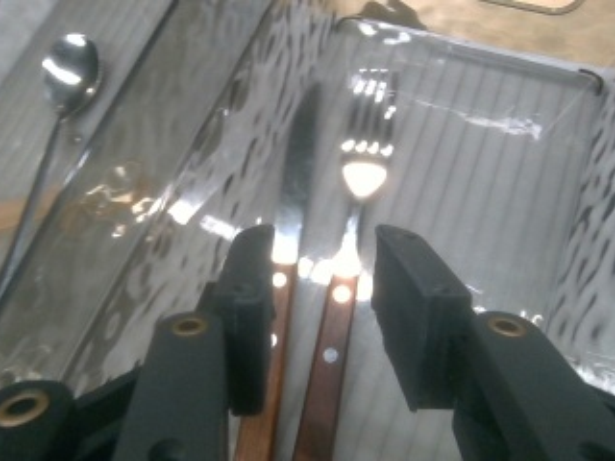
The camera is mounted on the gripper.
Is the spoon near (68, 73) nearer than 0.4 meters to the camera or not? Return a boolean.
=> True
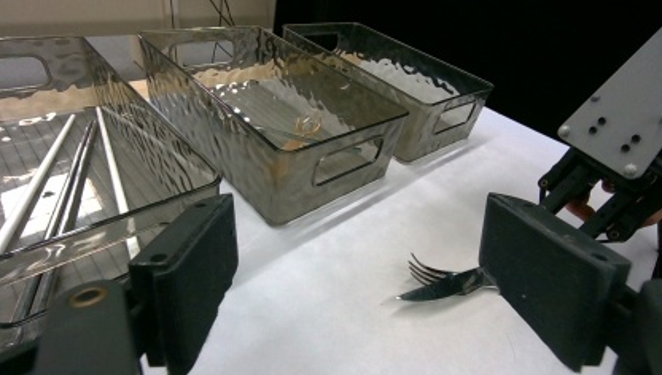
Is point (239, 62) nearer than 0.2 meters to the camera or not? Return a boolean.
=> False
